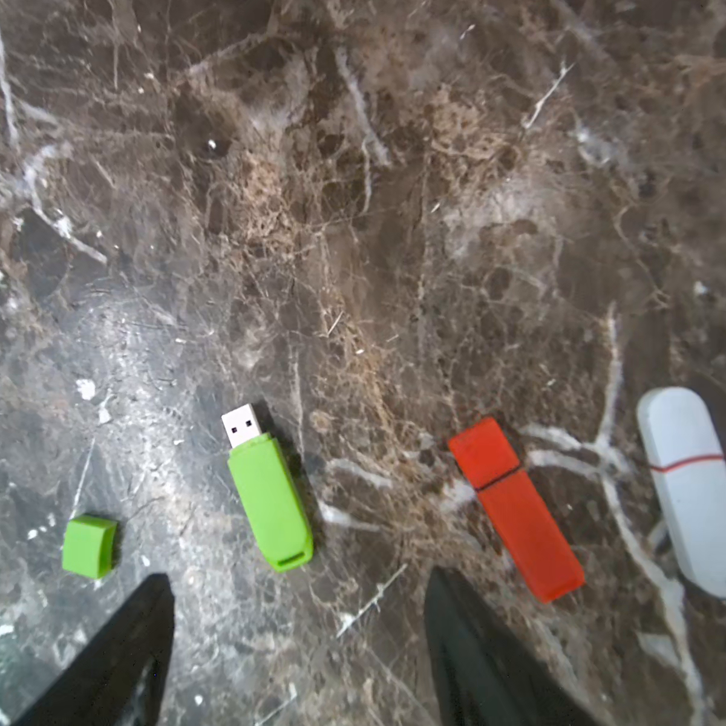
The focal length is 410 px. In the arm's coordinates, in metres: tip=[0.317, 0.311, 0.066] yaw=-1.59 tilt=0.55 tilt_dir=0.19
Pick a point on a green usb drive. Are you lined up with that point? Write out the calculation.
Green usb drive: pixel (269, 497)
Spot straight below the gripper: (323, 521)
Offset right in the picture ≈ -0.019 m
Offset up in the picture ≈ 0.010 m
Picture right, in the arm's axes = (cos(yaw), sin(yaw)) = (cos(-1.59), sin(-1.59)) = (-0.019, -1.000)
Picture up, in the arm's axes = (-sin(yaw), cos(yaw)) = (1.000, -0.019)
Move = offset right · picture right + offset up · picture up = -0.019 · (-0.019, -1.000) + 0.010 · (1.000, -0.019) = (0.010, 0.019) m
New position = tip + move = (0.317, 0.311) + (0.010, 0.019) = (0.327, 0.330) m
Length of the move = √(0.010² + 0.019²) = 0.021 m
Lined up (within 0.02 m)? 0.021 ≥ 0.02, so no
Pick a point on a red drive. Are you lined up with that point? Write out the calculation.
Red drive: pixel (535, 542)
Spot straight below the gripper: (323, 521)
Offset right in the picture ≈ 0.068 m
Offset up in the picture ≈ -0.001 m
Picture right, in the arm's axes = (cos(yaw), sin(yaw)) = (cos(-1.59), sin(-1.59)) = (-0.019, -1.000)
Picture up, in the arm's axes = (-sin(yaw), cos(yaw)) = (1.000, -0.019)
Move = offset right · picture right + offset up · picture up = 0.068 · (-0.019, -1.000) + (-0.001) · (1.000, -0.019) = (-0.002, -0.068) m
New position = tip + move = (0.317, 0.311) + (-0.002, -0.068) = (0.315, 0.243) m
Length of the move = √((-0.002)² + (-0.068)²) = 0.068 m
Lined up (within 0.02 m)? 0.068 ≥ 0.02, so no
